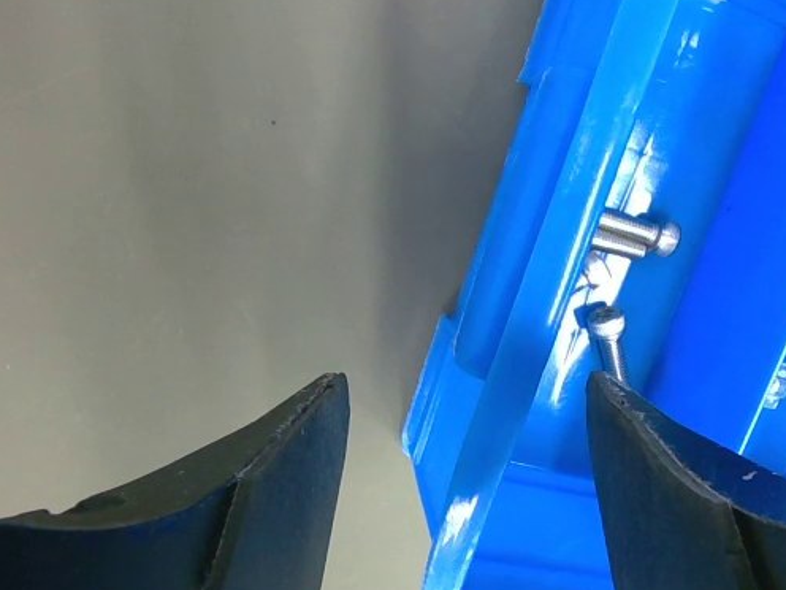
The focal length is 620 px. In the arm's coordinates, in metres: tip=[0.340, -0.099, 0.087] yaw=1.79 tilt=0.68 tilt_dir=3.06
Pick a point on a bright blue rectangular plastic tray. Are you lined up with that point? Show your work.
Bright blue rectangular plastic tray: pixel (747, 84)
Going straight down, the gripper lands at: (465, 388)
Error right in the picture ≈ 0.114 m
Error up in the picture ≈ 0.079 m
Picture right, in the arm's axes = (cos(yaw), sin(yaw)) = (cos(1.79), sin(1.79)) = (-0.217, 0.976)
Picture up, in the arm's axes = (-sin(yaw), cos(yaw)) = (-0.976, -0.217)
Move = error right · picture right + error up · picture up = 0.114 · (-0.217, 0.976) + 0.079 · (-0.976, -0.217) = (-0.102, 0.094) m
New position = tip + move = (0.340, -0.099) + (-0.102, 0.094) = (0.238, -0.005) m
Length of the move = √((-0.102)² + 0.094²) = 0.139 m
Lined up (within 0.02 m)? 0.139 ≥ 0.02, so no
